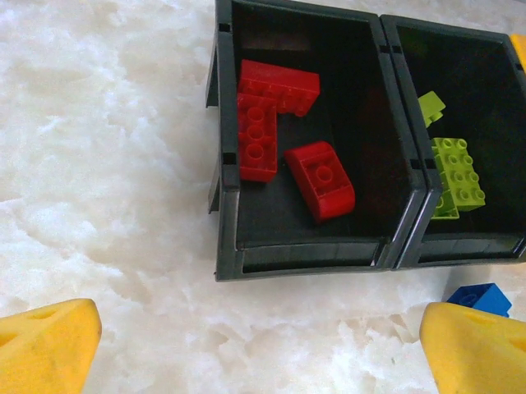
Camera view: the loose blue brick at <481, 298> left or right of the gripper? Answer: I'm going with right.
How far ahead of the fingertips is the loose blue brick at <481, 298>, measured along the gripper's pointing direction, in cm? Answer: Approx. 10.5 centimetres.
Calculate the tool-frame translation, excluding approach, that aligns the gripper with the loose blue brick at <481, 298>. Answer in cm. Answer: Move 15.7 centimetres to the right and 9.0 centimetres down.
